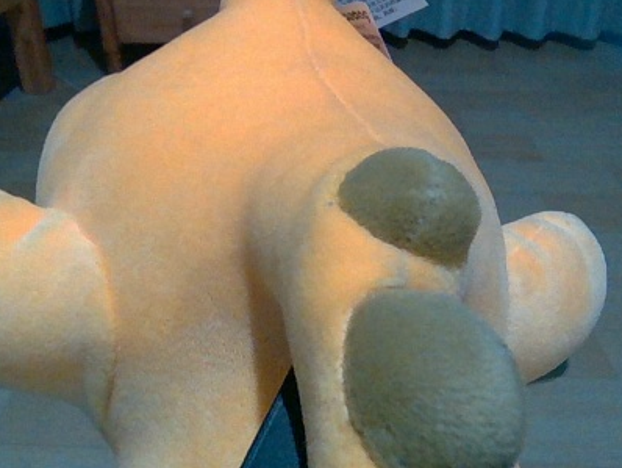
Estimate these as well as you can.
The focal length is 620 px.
- What is the true 3D distance from the spot at pixel <336, 385> to the spot at pixel <8, 331>?
A: 7.4 in B: 3.4 in
- B
- Estimate how far from the lens the spot at pixel <117, 385> is.
A: 5.0 in B: 2.7 in C: 17.8 in D: 9.5 in
- A
- depth of the spot at pixel <302, 63>
A: 11.8 in B: 5.7 in
- B
- From where this photo was taken, how far away is the spot at pixel <336, 385>?
A: 11.6 in B: 24.3 in C: 5.5 in D: 2.6 in
- D
- Please report the distance between the lens and the spot at pixel <318, 381>.
A: 2.7 in B: 1.3 in
- A
- How far into the scene is the spot at pixel <146, 337>, counting from the camera?
A: 10.0 in B: 4.8 in C: 14.5 in D: 6.9 in
- B
